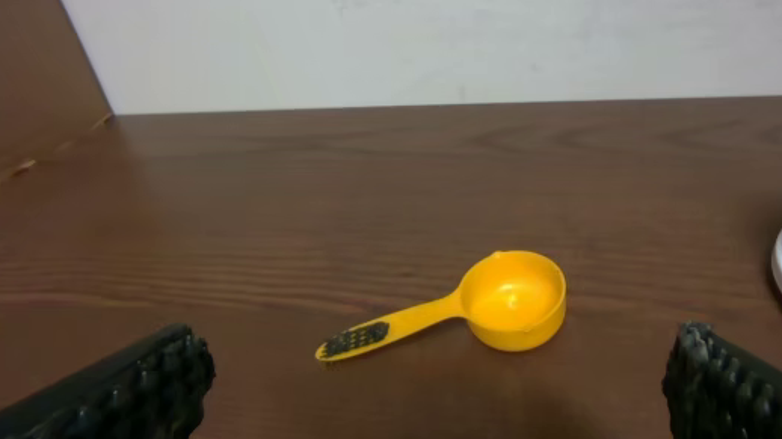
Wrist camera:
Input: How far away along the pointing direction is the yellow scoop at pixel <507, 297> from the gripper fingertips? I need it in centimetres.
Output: 18.7 centimetres
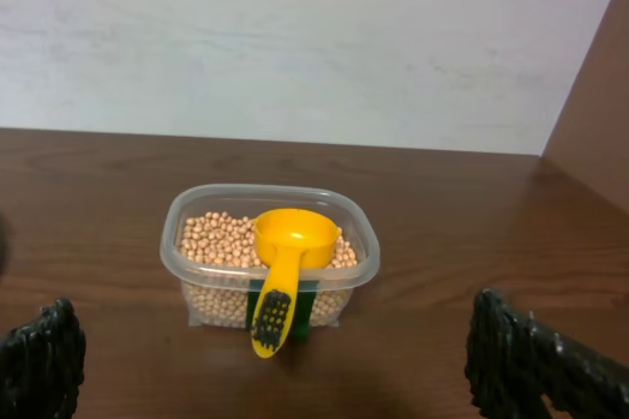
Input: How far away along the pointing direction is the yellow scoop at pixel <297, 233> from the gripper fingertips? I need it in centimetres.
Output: 19.9 centimetres
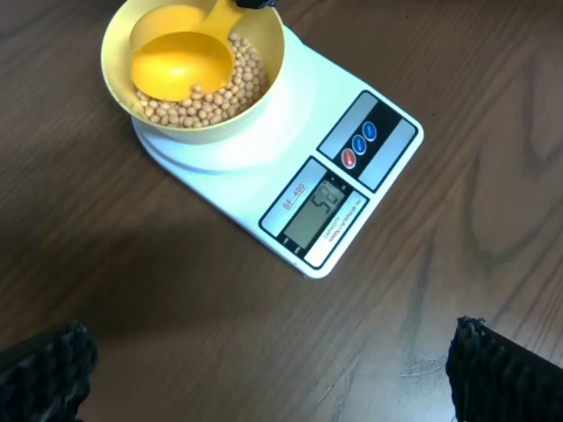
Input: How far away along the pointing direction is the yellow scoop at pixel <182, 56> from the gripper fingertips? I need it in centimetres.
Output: 20.0 centimetres
